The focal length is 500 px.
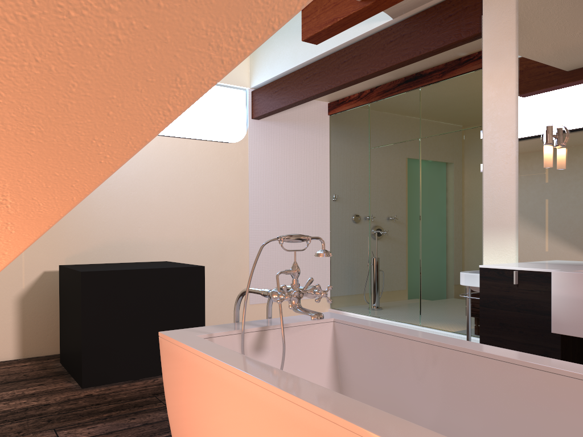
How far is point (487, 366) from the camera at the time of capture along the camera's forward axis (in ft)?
5.02

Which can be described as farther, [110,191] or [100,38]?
[110,191]

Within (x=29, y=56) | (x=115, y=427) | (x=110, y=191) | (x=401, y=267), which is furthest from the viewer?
(x=401, y=267)

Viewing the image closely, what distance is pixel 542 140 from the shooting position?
2643mm

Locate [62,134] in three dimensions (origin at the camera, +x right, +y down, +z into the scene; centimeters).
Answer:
(-26, -12, 57)

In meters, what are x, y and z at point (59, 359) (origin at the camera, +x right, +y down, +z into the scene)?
(-1.87, 0.98, 4.07)

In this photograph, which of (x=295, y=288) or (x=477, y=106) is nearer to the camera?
(x=295, y=288)

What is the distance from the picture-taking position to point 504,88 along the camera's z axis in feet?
9.39

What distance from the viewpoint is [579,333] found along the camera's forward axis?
2.08 meters

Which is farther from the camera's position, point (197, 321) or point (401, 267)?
point (401, 267)

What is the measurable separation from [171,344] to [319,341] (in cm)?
63

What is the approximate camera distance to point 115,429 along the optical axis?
264 centimetres

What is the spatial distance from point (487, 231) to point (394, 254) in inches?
81.0

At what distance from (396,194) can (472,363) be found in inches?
138

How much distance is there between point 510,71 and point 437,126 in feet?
5.65

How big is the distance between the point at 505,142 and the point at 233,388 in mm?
2218

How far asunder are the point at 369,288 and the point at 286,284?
2.96 ft

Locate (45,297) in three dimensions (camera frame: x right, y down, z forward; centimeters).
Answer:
(-203, 49, 418)

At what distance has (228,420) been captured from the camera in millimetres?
1428

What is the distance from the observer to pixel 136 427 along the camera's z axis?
2.67 m

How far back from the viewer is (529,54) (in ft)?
8.95

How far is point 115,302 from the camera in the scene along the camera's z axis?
3.40 metres

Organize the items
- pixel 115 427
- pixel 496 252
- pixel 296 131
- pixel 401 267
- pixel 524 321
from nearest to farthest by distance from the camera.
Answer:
pixel 524 321 < pixel 115 427 < pixel 496 252 < pixel 401 267 < pixel 296 131
